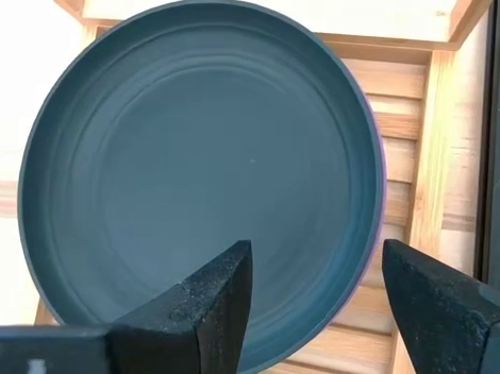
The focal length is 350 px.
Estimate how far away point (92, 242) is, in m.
0.195
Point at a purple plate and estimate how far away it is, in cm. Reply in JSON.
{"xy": [379, 169], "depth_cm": 16.4}
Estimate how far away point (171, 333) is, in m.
0.051
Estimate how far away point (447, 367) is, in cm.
7.2
